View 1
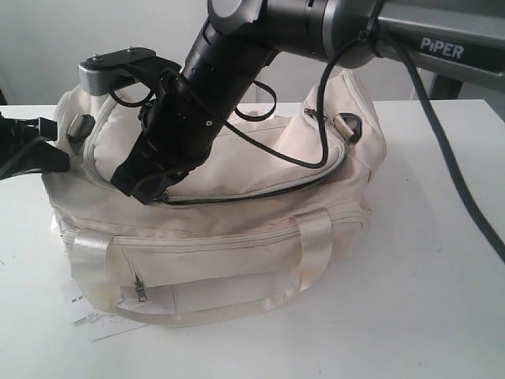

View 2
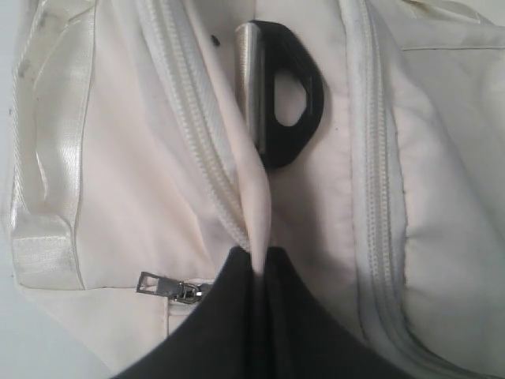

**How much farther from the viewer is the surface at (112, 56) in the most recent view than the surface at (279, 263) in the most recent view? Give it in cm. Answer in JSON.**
{"estimate_cm": 13.4}

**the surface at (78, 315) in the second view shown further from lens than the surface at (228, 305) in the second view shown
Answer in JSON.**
{"estimate": true}

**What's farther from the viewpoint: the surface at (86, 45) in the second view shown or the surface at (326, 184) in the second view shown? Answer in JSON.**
{"estimate": "surface at (86, 45) in the second view shown"}

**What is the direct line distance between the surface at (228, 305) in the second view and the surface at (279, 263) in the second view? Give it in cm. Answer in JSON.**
{"estimate_cm": 2.3}

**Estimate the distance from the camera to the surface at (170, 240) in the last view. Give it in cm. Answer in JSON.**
{"estimate_cm": 21.0}

